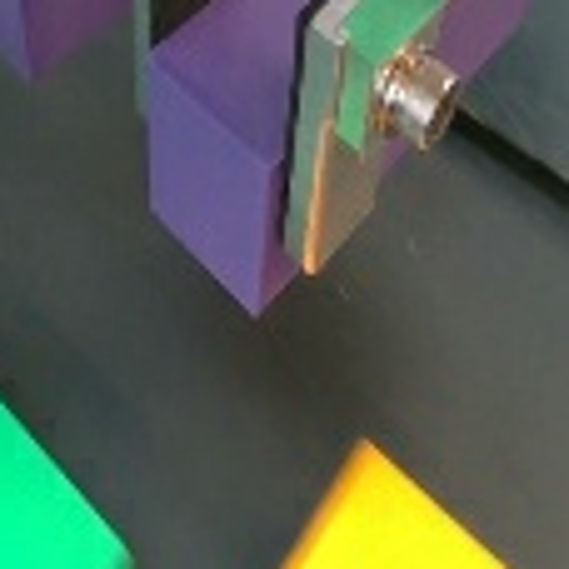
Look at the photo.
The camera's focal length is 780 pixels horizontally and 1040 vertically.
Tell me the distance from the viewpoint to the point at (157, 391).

The depth of the point at (157, 391) is 21.8 cm.

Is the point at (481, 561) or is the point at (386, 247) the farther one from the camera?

Comparing how far the point at (481, 561) and the point at (386, 247) are from the camera, the farther is the point at (386, 247).

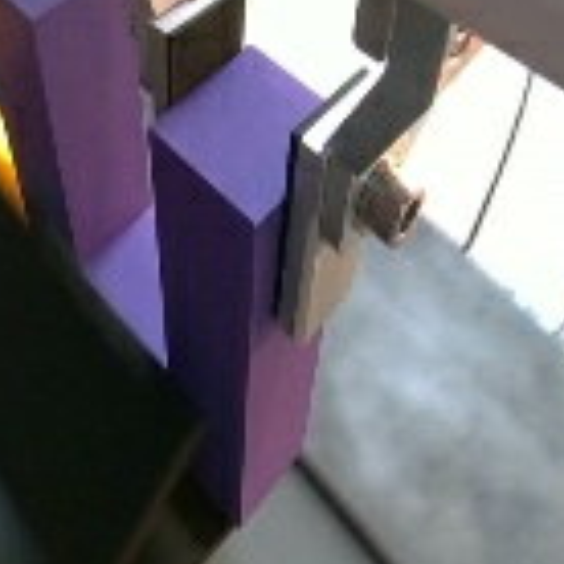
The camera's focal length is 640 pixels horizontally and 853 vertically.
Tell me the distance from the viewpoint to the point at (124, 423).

The depth of the point at (124, 423) is 15.3 cm.

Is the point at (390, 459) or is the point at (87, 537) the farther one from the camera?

Comparing how far the point at (390, 459) and the point at (87, 537) are from the camera, the farther is the point at (390, 459).

